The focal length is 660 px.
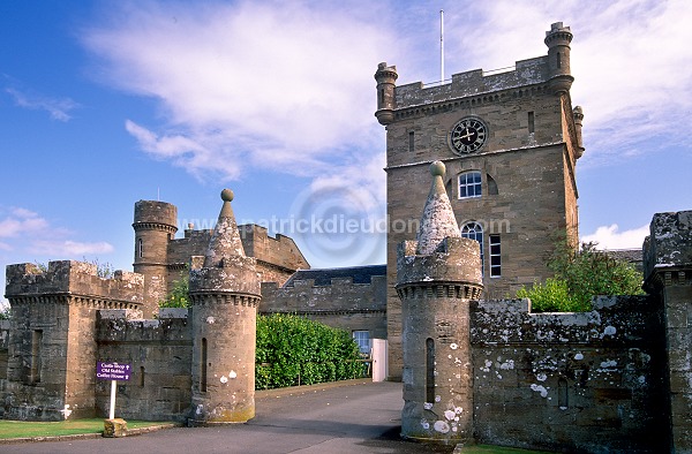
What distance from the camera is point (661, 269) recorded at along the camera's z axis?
12.5 m

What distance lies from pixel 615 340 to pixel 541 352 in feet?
5.27

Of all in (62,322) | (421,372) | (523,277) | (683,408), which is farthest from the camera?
(523,277)

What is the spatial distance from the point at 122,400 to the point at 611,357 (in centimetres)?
1376

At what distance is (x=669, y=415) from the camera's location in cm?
1274

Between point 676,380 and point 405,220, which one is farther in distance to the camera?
point 405,220

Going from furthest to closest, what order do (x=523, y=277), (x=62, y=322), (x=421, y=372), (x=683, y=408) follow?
1. (x=523, y=277)
2. (x=62, y=322)
3. (x=421, y=372)
4. (x=683, y=408)

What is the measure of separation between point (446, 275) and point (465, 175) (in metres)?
20.8

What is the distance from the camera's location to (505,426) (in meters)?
15.0

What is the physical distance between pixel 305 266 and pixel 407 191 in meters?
16.1

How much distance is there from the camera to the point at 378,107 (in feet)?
124

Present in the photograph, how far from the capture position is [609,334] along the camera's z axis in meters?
14.3

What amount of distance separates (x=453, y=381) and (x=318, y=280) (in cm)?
2852

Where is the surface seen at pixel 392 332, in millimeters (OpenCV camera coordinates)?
(2505, 5660, 35156)

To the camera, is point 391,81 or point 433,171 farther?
point 391,81

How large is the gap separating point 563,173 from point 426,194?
7334mm

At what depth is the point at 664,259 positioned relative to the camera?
1249cm

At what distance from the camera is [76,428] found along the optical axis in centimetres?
1734

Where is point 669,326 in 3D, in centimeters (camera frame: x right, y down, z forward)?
(620, 191, 1255)

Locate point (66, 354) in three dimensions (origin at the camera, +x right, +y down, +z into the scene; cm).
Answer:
(-837, 382, 1962)

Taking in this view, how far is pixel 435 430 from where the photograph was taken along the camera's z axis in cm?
1508

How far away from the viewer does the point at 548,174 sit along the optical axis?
33.3 meters

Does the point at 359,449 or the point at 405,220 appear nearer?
the point at 359,449
